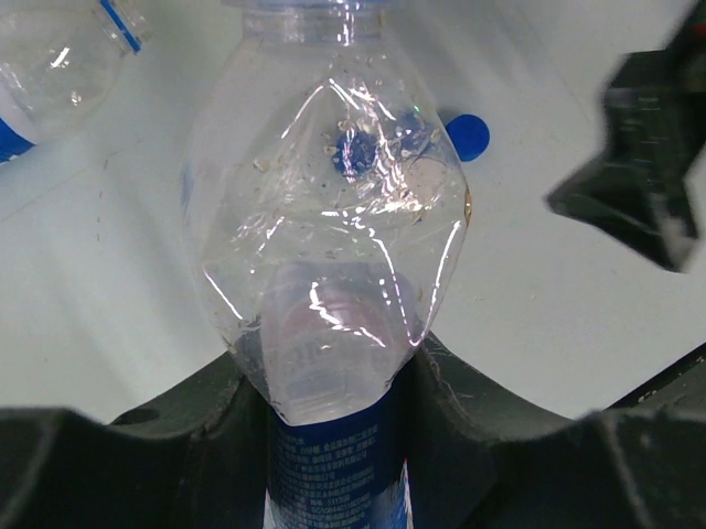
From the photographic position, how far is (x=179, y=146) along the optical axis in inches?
11.73

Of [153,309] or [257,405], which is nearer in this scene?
[257,405]

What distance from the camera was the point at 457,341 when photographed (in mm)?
318

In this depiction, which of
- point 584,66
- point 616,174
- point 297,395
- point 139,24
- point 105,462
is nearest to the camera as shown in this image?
point 105,462

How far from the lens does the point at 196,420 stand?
0.07 m

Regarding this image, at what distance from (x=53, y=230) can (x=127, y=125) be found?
0.259 feet

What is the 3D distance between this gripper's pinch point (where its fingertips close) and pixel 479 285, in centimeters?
19.5

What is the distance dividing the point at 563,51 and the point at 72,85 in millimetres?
323

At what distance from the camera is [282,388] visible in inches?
3.60

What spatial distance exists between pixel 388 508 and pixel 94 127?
285 millimetres

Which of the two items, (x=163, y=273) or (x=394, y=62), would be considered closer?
(x=163, y=273)

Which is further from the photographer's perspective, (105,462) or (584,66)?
(584,66)

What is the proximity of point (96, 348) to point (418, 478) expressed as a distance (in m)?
0.25

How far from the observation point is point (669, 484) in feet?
0.10

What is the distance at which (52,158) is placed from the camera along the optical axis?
0.29 meters

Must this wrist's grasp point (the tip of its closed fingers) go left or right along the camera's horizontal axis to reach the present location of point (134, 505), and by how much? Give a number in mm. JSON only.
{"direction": "left", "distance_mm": 20}

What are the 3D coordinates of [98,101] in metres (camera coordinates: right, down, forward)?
(-0.154, -0.098, 0.283)

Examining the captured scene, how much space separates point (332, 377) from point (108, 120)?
0.897ft

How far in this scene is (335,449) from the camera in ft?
0.32

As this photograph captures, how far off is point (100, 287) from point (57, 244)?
37 millimetres

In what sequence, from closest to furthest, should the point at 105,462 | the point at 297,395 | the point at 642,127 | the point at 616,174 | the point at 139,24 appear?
1. the point at 105,462
2. the point at 297,395
3. the point at 642,127
4. the point at 616,174
5. the point at 139,24

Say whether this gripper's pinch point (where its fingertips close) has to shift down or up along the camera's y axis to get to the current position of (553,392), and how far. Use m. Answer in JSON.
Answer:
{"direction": "down", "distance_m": 0.071}

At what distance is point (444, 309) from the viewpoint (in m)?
0.32

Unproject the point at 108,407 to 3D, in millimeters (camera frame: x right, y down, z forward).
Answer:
(-149, 87, 285)

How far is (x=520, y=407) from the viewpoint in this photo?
78 mm

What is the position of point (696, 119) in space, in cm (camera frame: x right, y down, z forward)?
(12.1, -5.1, 16.6)

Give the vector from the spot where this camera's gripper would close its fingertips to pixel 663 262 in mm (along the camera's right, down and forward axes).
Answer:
(143, -19, 63)
